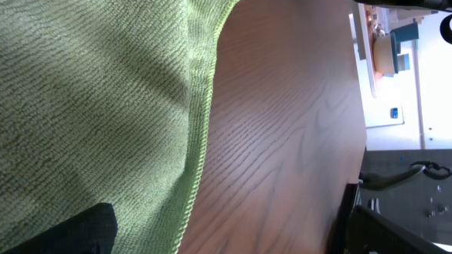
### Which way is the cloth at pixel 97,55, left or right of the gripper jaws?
left

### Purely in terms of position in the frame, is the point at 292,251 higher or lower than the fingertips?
lower

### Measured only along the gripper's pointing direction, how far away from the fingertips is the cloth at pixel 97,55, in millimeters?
44

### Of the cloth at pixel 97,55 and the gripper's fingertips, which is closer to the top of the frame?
the cloth at pixel 97,55

